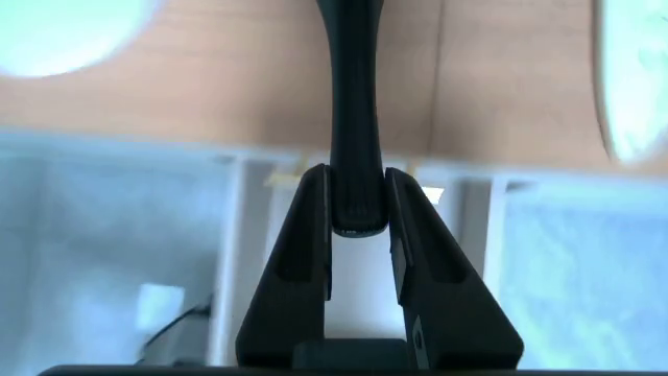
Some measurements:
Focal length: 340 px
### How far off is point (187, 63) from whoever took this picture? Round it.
21 centimeters

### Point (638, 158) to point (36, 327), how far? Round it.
165 centimeters

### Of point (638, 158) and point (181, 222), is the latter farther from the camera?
yes

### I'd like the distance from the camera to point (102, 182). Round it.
113 centimeters

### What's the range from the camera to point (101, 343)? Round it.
115 centimeters

